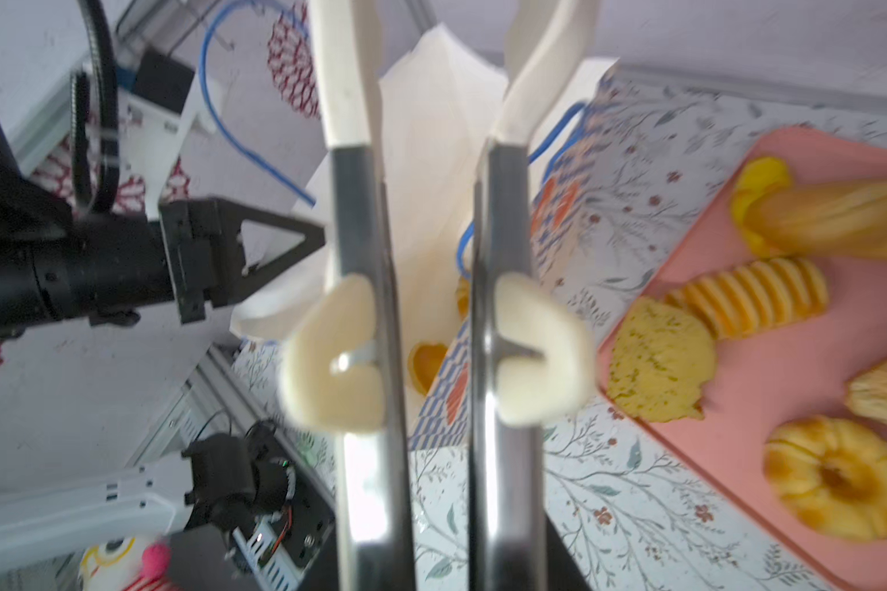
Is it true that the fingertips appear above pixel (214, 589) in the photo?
Yes.
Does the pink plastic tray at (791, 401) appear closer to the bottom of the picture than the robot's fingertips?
No.
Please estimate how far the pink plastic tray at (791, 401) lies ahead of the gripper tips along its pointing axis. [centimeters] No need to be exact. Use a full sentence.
The forward offset of the pink plastic tray at (791, 401) from the gripper's fingertips along the gripper's pointing direction is 20 cm.
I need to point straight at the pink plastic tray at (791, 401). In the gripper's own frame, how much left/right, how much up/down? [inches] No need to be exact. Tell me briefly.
Move 13 in right and 7 in down.
